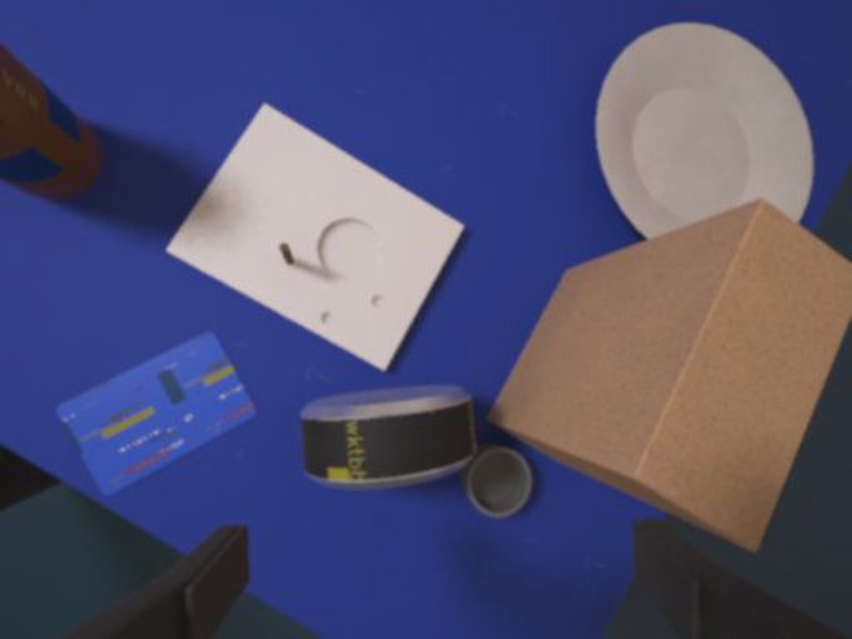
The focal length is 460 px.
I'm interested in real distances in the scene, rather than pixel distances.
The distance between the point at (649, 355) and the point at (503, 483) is 14.2 cm.
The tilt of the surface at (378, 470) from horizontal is 14°.
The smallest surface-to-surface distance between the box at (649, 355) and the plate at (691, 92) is 4.0 cm.
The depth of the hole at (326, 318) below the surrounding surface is 0.3 cm.
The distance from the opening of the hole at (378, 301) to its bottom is 0.3 cm.
